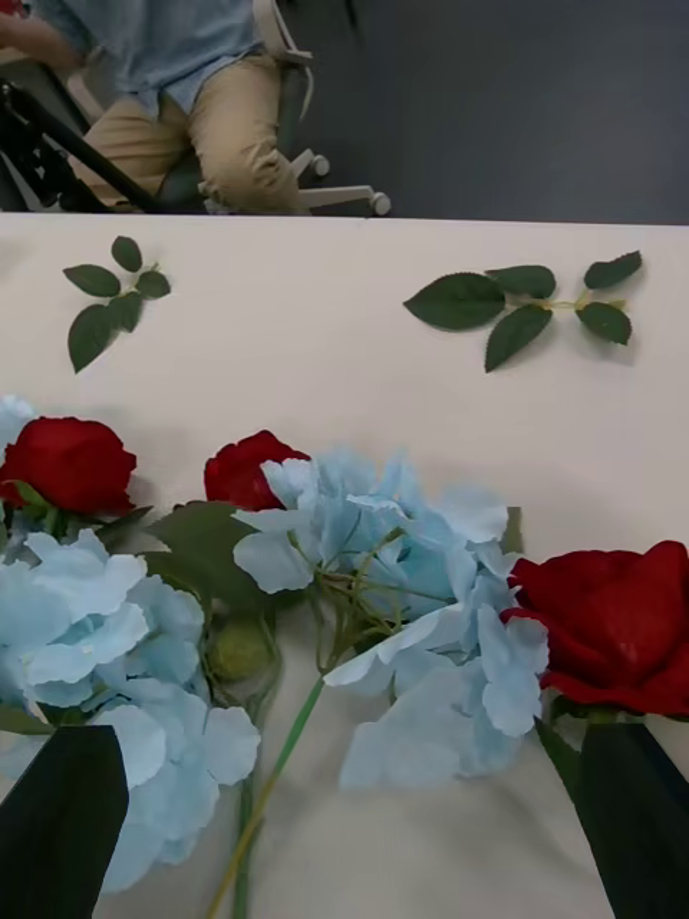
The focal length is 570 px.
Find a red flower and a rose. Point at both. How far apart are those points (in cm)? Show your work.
Red flower: at (68, 464), depth ≈ 36.2 cm
Rose: at (627, 629), depth ≈ 20.6 cm
Offset in the image plane ≈ 28.6 cm
Depth offset = 36.2 - 20.6 = 15.6 cm
Straight-line distance = sqrt(offset in the image plane^2 + depth offset^2) = sqrt(28.6^2 + 15.6^2) = 32.6 cm
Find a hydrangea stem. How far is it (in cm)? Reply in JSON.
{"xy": [300, 722], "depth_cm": 29.0}
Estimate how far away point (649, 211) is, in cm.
138.8
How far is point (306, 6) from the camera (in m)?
2.883
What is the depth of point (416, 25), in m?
2.357
